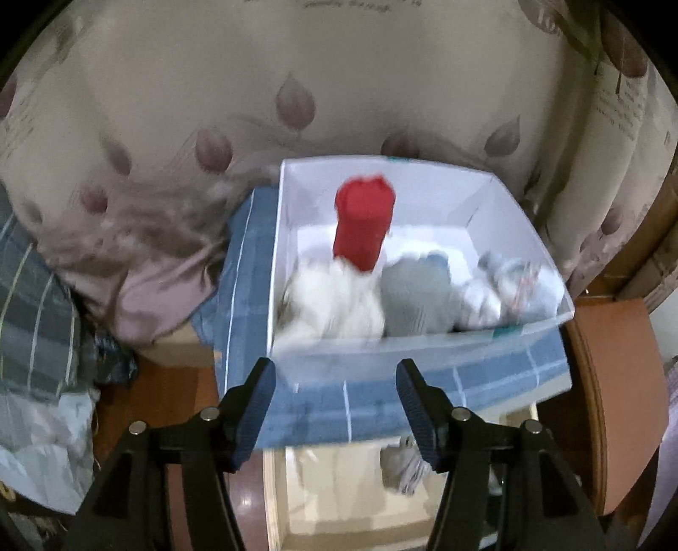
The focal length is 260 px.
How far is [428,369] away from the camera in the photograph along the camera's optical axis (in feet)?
0.836

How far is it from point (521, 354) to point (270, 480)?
0.360 meters

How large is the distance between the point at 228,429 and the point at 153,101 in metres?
0.390

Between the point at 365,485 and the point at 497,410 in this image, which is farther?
the point at 365,485

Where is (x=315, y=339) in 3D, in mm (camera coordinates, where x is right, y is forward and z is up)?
(-12, 165, -31)

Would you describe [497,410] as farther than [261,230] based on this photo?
No

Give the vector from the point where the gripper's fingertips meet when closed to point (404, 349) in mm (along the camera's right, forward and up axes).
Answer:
(47, 39, -5)

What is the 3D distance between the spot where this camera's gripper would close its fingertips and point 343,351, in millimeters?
34

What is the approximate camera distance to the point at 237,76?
220 mm

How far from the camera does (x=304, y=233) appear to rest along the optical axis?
36.3 cm

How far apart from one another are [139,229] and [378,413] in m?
0.540

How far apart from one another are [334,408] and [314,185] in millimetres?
260

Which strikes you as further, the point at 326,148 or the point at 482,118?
the point at 326,148

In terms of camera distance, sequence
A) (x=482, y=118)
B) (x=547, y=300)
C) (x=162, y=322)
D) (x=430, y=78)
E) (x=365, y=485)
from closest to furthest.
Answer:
(x=547, y=300), (x=430, y=78), (x=482, y=118), (x=365, y=485), (x=162, y=322)

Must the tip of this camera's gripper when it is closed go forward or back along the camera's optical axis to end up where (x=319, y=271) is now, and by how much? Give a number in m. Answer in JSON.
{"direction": "forward", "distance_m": 0.050}

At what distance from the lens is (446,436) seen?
6.5cm

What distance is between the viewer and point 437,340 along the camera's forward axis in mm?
171

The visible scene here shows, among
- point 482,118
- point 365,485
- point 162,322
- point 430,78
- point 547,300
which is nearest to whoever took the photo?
point 547,300

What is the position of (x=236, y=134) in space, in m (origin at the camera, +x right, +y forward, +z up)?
(-0.148, 0.320, 0.234)

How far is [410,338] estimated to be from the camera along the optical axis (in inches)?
8.72

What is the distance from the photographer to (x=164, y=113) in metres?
0.232

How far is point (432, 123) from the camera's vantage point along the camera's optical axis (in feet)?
0.896

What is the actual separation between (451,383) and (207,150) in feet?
1.512

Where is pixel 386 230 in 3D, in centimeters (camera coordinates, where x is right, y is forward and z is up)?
(5.0, 24.4, 5.8)

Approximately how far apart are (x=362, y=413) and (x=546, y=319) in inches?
7.89

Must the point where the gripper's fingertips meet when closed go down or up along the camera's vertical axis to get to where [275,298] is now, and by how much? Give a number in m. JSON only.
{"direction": "up", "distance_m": 0.029}

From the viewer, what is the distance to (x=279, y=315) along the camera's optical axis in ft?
0.602
